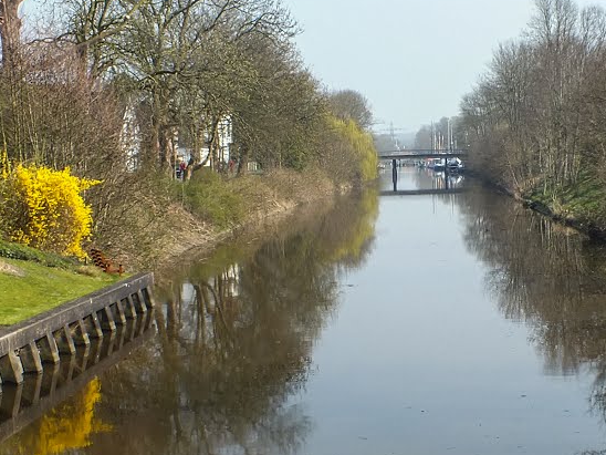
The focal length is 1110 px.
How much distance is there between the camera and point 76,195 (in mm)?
22400

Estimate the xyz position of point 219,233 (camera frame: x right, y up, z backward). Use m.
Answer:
(-2.83, -0.20, -38.21)

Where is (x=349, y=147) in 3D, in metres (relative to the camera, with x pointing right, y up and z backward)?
(3.37, 5.68, -79.33)

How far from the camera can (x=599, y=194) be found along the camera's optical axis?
4052cm

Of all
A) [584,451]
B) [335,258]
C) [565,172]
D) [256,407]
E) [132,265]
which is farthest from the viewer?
[565,172]

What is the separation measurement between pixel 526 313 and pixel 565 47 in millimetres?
35021

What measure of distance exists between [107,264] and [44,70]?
4.62m

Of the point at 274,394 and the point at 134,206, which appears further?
the point at 134,206

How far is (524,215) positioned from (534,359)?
107 feet

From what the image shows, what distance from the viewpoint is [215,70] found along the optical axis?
35.3 m

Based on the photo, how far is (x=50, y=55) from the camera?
25.1m

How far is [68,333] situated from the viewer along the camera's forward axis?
1685cm

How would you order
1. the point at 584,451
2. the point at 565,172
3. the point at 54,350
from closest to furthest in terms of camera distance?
the point at 584,451 < the point at 54,350 < the point at 565,172

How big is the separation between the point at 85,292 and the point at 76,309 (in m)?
2.32

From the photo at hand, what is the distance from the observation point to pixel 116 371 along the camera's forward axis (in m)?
15.7

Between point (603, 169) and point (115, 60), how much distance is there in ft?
51.0

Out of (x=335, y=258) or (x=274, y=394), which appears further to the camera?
(x=335, y=258)

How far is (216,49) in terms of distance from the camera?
122 ft

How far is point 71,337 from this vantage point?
16908 mm

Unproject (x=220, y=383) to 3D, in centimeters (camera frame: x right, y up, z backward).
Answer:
(-108, -205, -1464)

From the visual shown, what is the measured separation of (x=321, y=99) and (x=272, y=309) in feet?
106

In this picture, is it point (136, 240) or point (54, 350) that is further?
point (136, 240)

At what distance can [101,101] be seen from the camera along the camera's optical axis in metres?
26.9
